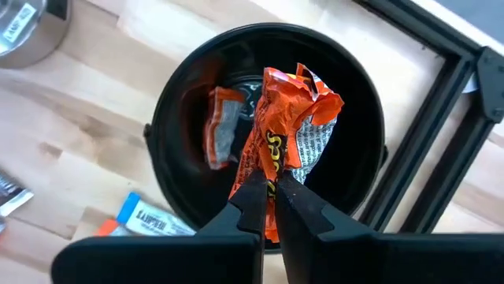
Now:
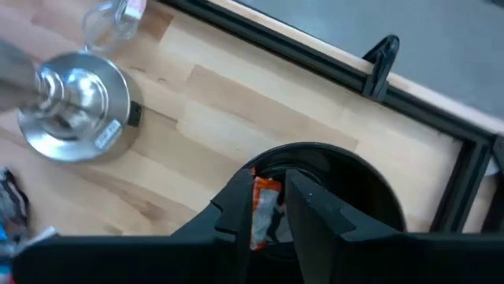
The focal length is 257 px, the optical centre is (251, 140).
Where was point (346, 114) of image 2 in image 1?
[324, 18]
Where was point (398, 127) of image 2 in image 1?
[381, 36]
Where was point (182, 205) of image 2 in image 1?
[131, 120]
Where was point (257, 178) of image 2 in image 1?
[217, 88]
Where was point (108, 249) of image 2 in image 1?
on the gripper
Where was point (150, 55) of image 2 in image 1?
out of view
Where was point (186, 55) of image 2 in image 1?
out of view
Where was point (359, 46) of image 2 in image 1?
out of view
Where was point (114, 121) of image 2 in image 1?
[26, 5]
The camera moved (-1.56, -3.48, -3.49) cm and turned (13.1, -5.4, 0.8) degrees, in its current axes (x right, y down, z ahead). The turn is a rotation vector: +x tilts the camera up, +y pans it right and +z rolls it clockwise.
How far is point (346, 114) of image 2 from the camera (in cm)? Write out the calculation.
In image 1: (324, 18)
Lens distortion: small
With the camera's turn undone = (324, 18) rotated by (-13.1, 5.4, -0.8) degrees = (343, 80)
Parallax in y = 80 - 114 = -34 px
Pixels from centre = 80 - 140 = -60 px
Depth = (focal length × move down - pixels from centre × move ahead) / parallax = (257 × (-3.48) - (-60) × (-3.49)) / (-34) = (-894.36 - 209.4) / (-34) = -1103.76 / (-34) = 32.5 cm
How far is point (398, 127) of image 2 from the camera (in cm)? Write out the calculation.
In image 1: (381, 36)
Lens distortion: small
With the camera's turn undone = (381, 36) rotated by (-13.1, 5.4, -0.8) degrees = (402, 94)
Parallax in y = 94 - 127 = -33 px
Pixels from centre = 94 - 140 = -46 px
Depth = (focal length × move down - pixels from centre × move ahead) / parallax = (257 × (-3.48) - (-46) × (-3.49)) / (-33) = (-894.36 - 160.54) / (-33) = -1054.9 / (-33) = 32.0 cm
